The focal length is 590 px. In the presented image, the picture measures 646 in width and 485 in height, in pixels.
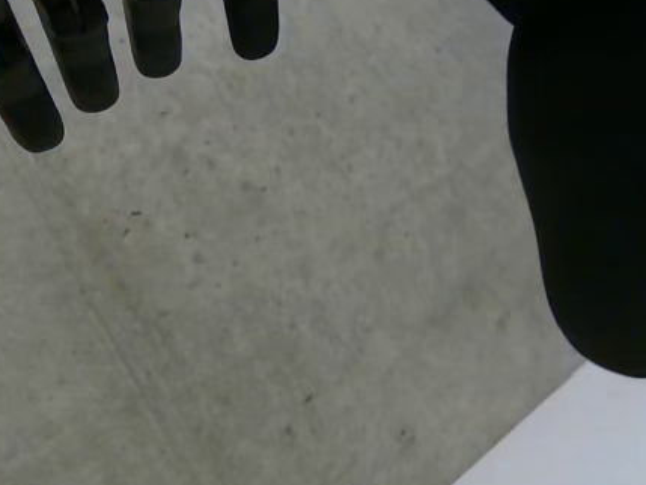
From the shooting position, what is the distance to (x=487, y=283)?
2.516 feet

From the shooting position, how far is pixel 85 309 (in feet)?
1.797

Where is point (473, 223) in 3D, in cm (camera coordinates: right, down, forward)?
(19.4, -2.3, 79.0)

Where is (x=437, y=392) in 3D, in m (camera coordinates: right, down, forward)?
(0.131, 0.173, 0.683)

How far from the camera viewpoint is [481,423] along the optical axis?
2.280 ft

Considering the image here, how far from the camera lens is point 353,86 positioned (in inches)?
30.76

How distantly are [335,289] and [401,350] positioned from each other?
4.09 inches

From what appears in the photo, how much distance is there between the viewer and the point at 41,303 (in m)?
0.532

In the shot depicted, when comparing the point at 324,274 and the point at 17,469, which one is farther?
the point at 324,274

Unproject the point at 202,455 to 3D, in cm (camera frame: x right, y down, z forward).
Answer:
(-11.6, 20.5, 54.9)

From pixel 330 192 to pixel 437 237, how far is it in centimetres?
15.1

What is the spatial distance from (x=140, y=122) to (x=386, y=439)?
435mm

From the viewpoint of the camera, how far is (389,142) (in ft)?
2.543

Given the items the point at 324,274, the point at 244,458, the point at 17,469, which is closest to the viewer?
the point at 17,469

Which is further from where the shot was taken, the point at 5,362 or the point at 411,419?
the point at 411,419

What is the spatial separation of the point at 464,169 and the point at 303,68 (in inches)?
9.89

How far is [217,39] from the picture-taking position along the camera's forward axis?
0.716m

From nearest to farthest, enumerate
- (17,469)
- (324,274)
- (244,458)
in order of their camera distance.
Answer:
(17,469) < (244,458) < (324,274)

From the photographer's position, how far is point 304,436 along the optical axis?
599mm

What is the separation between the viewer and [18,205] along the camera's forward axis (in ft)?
1.815

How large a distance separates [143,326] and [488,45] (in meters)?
0.660

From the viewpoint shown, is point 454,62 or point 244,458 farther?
point 454,62

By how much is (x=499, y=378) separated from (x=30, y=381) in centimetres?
52.7
